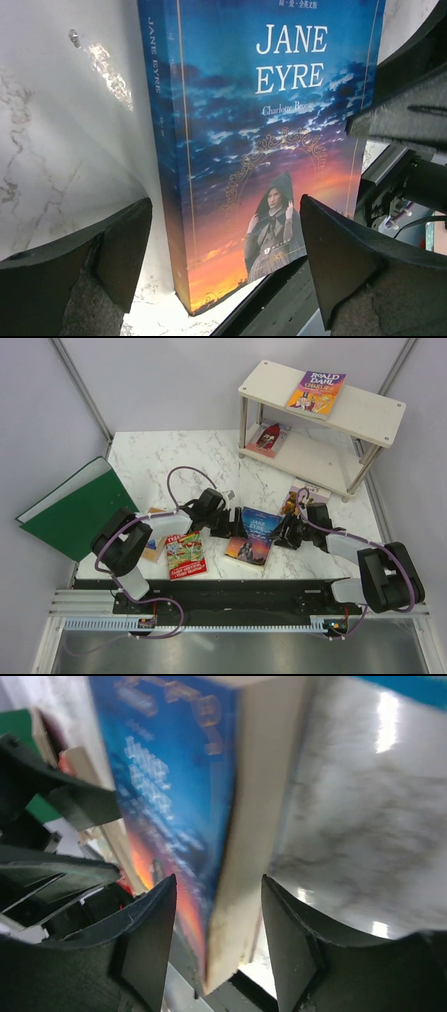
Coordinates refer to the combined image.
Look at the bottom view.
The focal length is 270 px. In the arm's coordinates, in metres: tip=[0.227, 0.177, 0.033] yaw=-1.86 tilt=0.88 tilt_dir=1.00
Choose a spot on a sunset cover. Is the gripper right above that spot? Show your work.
Sunset cover: pixel (175, 816)
Where the gripper would land: (218, 882)
Offset right in the picture ≈ -0.025 m
Offset up in the picture ≈ 0.033 m
Picture right, in the arm's axes = (cos(yaw), sin(yaw)) = (cos(-1.86), sin(-1.86)) = (-0.285, -0.958)
Picture up, in the arm's axes = (-sin(yaw), cos(yaw)) = (0.958, -0.285)
Move = offset right · picture right + offset up · picture up = -0.025 · (-0.285, -0.958) + 0.033 · (0.958, -0.285) = (0.039, 0.015) m
Goal = tip + move = (0.227, 0.177) + (0.039, 0.015) = (0.266, 0.192) m
Length of the move = √(0.039² + 0.015²) = 0.042 m
Lined up (within 0.02 m)? 0.042 ≥ 0.02, so no
